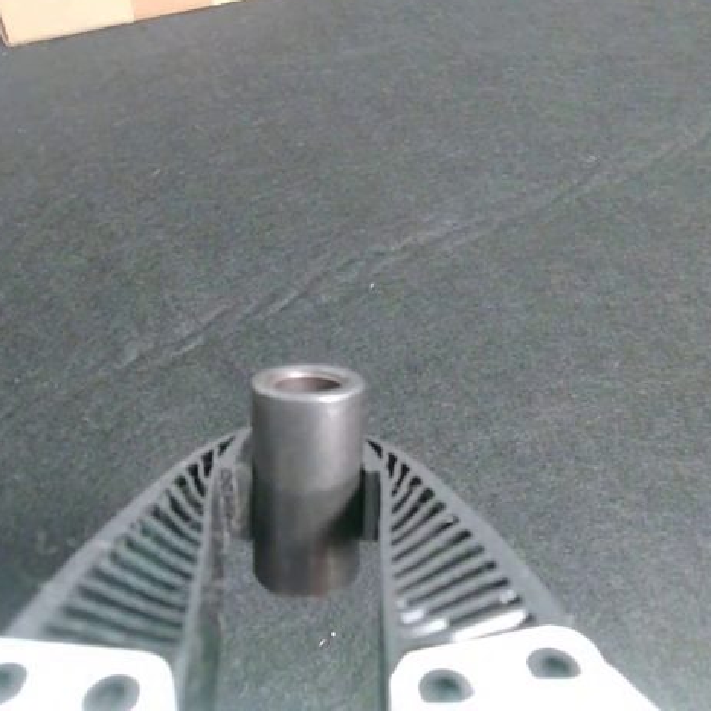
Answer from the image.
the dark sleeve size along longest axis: 0.04 m.
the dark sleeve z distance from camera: 0.12 m.
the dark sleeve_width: 0.02 m.
